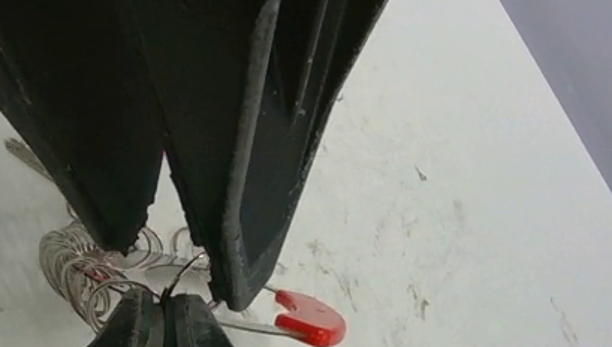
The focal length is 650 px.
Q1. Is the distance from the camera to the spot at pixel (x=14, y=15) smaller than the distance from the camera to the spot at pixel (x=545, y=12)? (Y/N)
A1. Y

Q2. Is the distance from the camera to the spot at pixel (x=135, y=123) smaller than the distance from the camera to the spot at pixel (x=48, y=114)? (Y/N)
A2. N

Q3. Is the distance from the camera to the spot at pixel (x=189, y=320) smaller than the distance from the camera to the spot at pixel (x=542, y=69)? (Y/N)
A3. Y

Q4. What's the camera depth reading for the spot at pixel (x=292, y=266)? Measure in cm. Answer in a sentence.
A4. From the viewpoint of this photo, the spot at pixel (x=292, y=266) is 32.7 cm away.

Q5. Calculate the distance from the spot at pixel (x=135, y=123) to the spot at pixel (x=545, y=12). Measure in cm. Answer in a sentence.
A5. As the crow flies, the spot at pixel (x=135, y=123) to the spot at pixel (x=545, y=12) is 63.5 cm.

